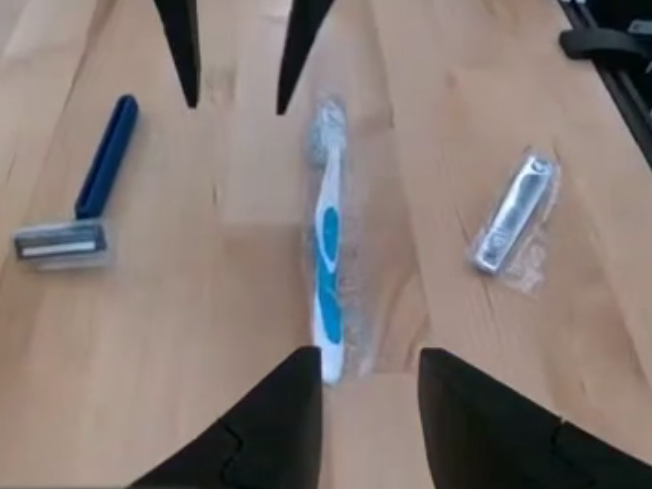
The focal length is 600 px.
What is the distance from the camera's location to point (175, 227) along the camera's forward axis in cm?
27.9

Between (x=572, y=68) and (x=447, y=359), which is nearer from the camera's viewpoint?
(x=447, y=359)

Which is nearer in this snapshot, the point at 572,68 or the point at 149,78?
the point at 149,78

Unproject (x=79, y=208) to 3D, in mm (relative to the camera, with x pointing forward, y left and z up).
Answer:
(270, 112, 16)

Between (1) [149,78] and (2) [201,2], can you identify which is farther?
(2) [201,2]

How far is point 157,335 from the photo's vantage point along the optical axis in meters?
0.24

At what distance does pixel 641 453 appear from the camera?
229mm

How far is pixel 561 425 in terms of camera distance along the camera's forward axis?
2.85 inches

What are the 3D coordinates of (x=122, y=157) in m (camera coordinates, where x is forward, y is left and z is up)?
(0.302, 0.104, 0.044)

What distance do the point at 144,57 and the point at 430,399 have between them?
1.076ft

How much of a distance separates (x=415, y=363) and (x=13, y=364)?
15.9cm

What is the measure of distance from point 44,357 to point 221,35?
24.2cm

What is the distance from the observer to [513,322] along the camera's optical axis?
264mm

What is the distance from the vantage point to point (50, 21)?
379 mm

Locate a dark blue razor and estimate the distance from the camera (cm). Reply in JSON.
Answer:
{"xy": [90, 182], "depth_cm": 28.1}

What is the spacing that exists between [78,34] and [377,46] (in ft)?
0.62

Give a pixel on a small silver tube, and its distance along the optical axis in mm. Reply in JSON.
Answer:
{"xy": [517, 214], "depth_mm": 296}

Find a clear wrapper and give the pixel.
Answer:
[327,252]

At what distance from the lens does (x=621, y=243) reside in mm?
304

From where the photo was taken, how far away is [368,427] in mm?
224
